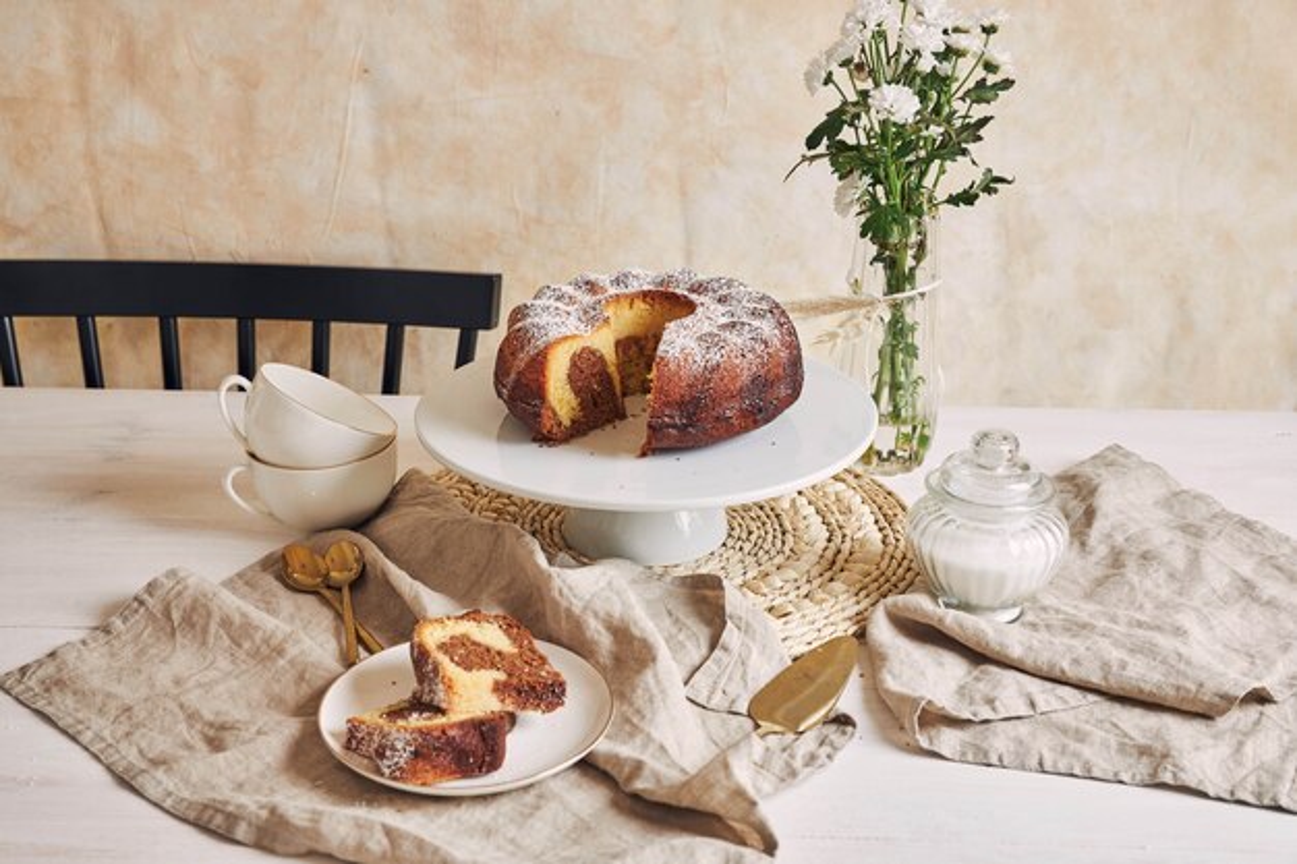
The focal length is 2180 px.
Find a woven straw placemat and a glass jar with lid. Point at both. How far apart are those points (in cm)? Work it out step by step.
Woven straw placemat: pixel (769, 552), depth ≈ 152.1 cm
Glass jar with lid: pixel (987, 529), depth ≈ 138.9 cm
Gap in the image plane ≈ 13.3 cm
Depth gap = 152.1 − 138.9 = 13.2 cm
Total distance = √(gap in the image plane² + depth gap²) = √(13.3² + 13.2²) = 18.7 cm
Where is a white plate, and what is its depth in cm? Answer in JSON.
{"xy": [655, 475], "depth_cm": 146.4}
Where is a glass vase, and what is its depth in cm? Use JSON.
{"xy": [898, 344], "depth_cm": 162.5}
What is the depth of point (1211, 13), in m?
1.98
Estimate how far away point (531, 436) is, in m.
1.53
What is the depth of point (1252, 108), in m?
2.01
